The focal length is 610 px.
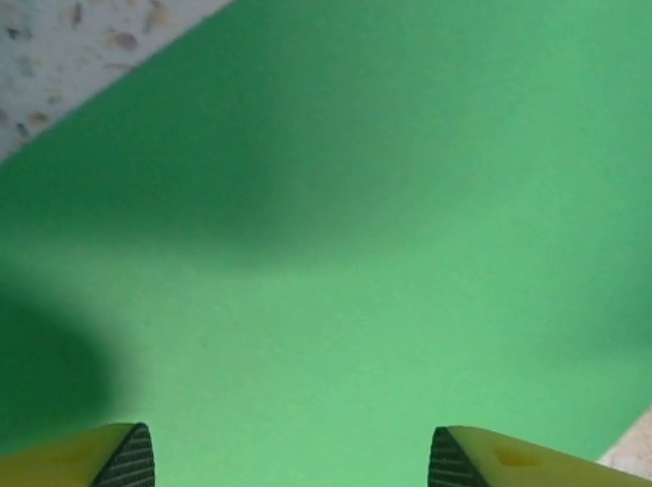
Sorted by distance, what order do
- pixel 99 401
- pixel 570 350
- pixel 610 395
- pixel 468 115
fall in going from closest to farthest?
1. pixel 99 401
2. pixel 468 115
3. pixel 570 350
4. pixel 610 395

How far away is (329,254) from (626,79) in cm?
8.1

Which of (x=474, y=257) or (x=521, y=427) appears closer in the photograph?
(x=474, y=257)

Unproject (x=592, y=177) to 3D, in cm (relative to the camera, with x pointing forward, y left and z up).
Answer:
(14.5, -6.2, 1.6)

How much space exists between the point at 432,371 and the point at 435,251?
32 millimetres

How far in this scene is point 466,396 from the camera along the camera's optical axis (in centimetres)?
15.3

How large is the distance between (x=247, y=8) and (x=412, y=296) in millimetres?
68

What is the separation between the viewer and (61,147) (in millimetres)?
76

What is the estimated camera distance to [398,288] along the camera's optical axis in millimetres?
123

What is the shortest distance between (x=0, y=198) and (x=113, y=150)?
0.052ft

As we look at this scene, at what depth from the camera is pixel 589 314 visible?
0.170m

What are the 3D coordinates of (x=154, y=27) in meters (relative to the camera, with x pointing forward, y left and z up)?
(0.077, 0.023, 0.028)

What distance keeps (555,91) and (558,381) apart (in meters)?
0.088

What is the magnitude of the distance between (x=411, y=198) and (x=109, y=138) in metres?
0.058

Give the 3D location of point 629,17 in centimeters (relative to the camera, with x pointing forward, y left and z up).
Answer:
(12.9, -6.4, 4.7)

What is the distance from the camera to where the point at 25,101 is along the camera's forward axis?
7.2 centimetres

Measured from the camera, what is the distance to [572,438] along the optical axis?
196 millimetres

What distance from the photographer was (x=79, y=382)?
91 mm

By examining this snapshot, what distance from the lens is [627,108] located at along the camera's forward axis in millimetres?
142

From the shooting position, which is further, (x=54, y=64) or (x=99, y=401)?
(x=99, y=401)

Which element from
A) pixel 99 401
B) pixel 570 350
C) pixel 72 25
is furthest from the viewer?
pixel 570 350

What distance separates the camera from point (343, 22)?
9.2cm

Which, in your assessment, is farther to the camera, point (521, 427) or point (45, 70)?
point (521, 427)
